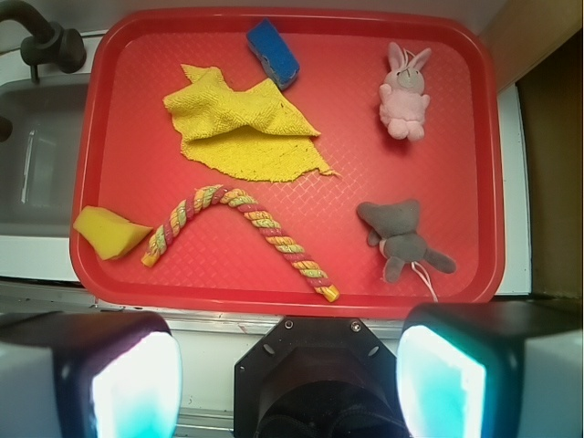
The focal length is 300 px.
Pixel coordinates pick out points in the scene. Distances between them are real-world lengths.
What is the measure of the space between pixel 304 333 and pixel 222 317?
3.15 inches

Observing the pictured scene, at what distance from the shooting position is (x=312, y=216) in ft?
0.97

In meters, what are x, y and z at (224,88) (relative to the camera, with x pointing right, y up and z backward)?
(-0.053, 0.136, -0.299)

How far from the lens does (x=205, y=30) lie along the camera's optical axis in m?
0.32

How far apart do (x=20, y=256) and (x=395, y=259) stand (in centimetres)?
37.8

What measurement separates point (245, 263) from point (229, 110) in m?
0.15

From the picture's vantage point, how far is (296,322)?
0.28 m

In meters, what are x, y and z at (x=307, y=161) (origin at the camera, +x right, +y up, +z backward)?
(0.030, 0.062, -0.300)

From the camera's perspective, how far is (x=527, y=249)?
11.63 inches

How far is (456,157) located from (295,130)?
170 millimetres

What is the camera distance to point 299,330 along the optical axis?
27.9 centimetres

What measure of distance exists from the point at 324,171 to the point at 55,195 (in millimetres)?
285

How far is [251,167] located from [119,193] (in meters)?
0.14

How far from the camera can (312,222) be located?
0.973 ft

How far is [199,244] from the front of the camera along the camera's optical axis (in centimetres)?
29.4

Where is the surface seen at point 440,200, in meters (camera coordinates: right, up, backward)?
(0.165, 0.023, -0.299)

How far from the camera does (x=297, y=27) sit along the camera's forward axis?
31.4 cm

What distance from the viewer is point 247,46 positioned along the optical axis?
1.042 ft
